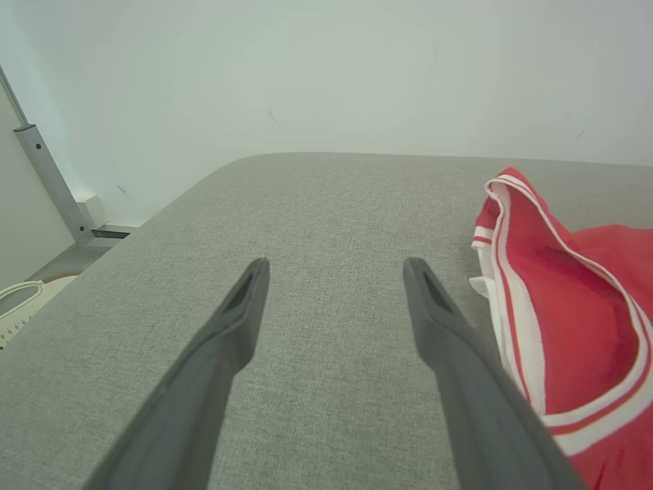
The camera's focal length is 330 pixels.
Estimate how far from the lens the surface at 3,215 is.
69 cm.
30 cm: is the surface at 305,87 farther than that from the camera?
Yes.
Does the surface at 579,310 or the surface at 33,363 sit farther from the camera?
The surface at 33,363.
